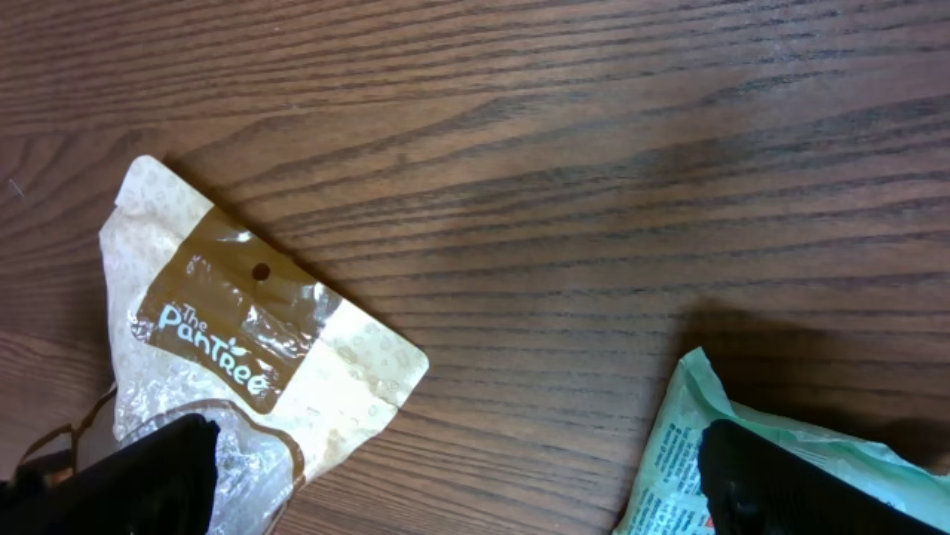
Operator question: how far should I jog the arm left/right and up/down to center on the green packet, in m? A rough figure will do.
Right 0.06 m and down 0.06 m.
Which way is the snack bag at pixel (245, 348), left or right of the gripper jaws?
Left.
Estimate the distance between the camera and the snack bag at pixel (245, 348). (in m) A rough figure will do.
~0.21 m.
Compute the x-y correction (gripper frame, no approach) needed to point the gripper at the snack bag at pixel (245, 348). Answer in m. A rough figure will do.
Left 0.10 m and down 0.05 m.
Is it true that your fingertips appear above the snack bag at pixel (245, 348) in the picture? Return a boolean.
False.
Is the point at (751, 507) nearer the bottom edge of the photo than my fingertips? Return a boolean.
True.
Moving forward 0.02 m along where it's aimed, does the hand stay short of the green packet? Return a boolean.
True
